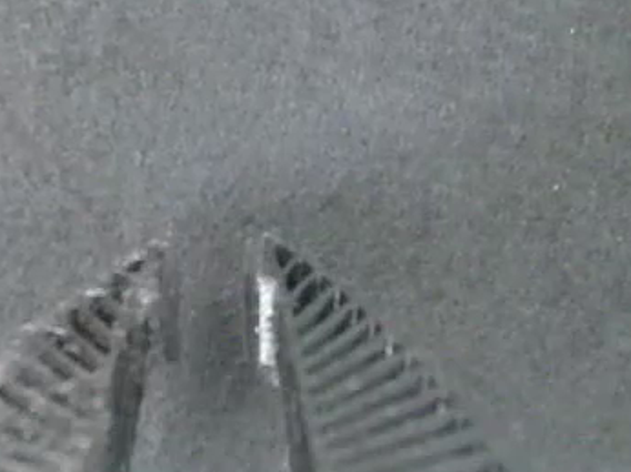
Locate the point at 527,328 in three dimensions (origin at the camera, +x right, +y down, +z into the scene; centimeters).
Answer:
(3.8, 1.6, 15.6)

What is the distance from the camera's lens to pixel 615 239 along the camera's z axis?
0.517 feet

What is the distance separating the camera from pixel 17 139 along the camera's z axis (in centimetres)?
13.2

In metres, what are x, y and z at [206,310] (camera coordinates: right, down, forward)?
(-0.019, 0.013, 0.142)

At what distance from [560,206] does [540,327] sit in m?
0.02

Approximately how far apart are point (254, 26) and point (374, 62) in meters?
0.02

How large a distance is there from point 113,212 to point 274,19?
0.04 metres

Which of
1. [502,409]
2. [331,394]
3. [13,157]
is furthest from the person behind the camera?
[502,409]

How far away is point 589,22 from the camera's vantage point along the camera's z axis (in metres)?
0.15

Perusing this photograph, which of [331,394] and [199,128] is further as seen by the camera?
[199,128]

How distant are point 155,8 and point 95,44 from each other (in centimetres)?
1.2

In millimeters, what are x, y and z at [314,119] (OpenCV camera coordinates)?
(0, -20, 143)

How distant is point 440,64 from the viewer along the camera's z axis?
14.7 cm

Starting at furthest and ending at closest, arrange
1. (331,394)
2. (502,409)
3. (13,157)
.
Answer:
1. (502,409)
2. (13,157)
3. (331,394)

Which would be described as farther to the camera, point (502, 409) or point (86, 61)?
point (502, 409)

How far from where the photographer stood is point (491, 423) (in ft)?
0.51

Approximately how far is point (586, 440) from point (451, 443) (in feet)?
0.25

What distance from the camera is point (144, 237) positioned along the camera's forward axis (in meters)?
0.14

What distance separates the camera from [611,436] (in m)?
0.16

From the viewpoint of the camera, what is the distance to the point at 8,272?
13.4 cm

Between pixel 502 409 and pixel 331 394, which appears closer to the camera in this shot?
pixel 331 394

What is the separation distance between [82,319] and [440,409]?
4.3 cm

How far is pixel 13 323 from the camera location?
13.5cm
